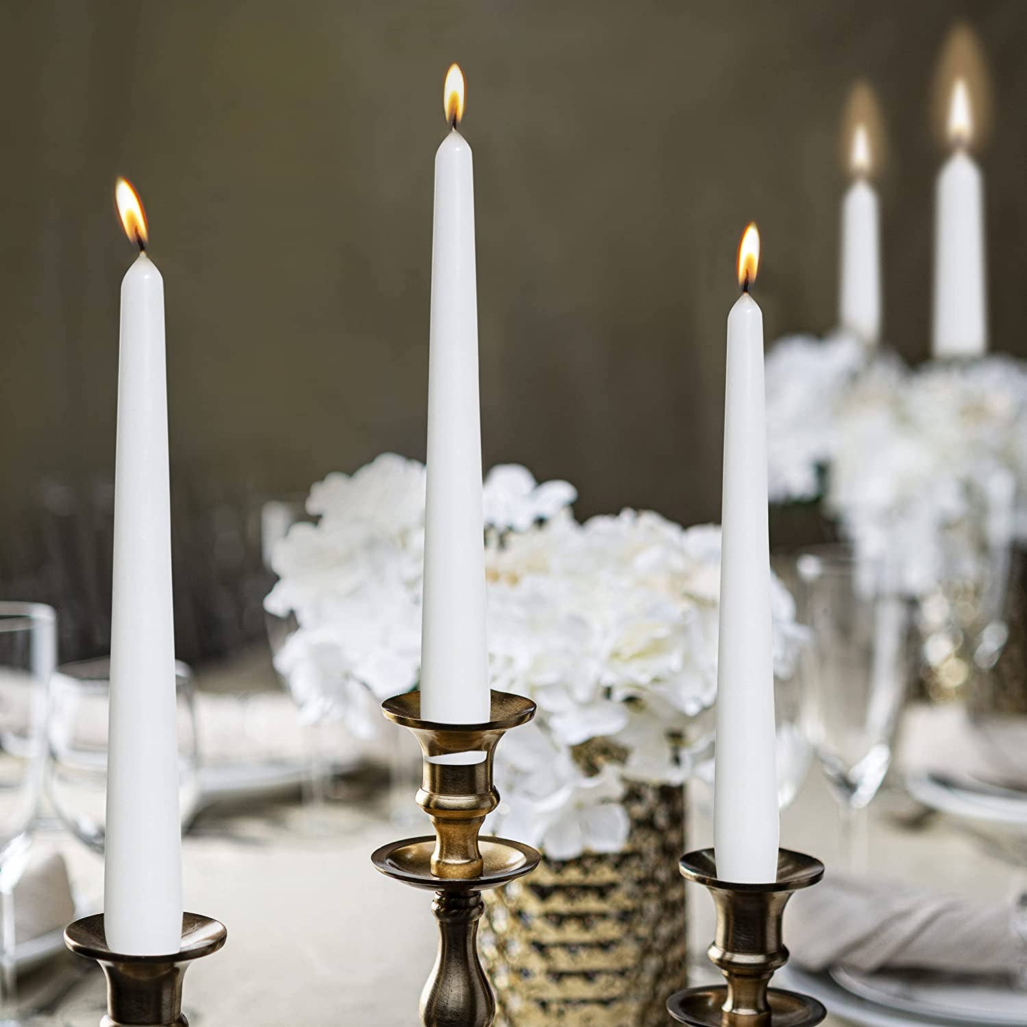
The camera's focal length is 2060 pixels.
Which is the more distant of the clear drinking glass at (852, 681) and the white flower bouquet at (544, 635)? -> My answer is the clear drinking glass.
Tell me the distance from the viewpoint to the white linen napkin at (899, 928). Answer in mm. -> 1138 mm, roughly.
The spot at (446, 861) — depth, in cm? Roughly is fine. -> Estimated at 79 cm.
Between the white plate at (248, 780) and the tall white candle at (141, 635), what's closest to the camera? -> Pretty sure it's the tall white candle.
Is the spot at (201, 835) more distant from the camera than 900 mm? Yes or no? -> yes
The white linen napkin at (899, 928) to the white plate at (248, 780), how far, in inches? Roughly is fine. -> Somewhere around 22 in.
